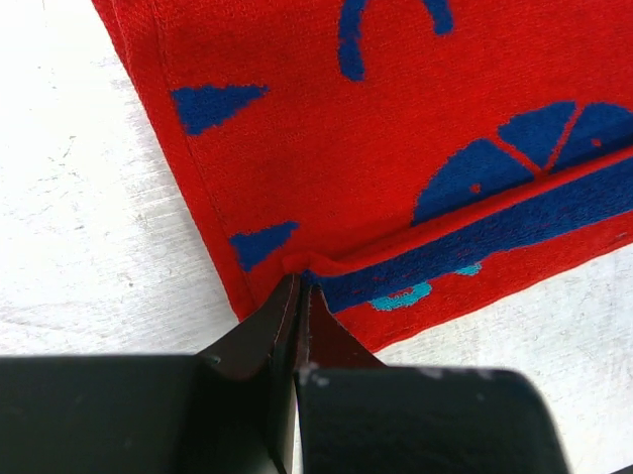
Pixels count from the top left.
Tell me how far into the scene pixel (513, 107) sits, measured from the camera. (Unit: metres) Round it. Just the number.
0.15
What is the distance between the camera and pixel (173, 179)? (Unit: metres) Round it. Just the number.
0.13
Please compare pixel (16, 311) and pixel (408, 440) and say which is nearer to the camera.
pixel (408, 440)
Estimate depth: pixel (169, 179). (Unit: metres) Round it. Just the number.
0.13
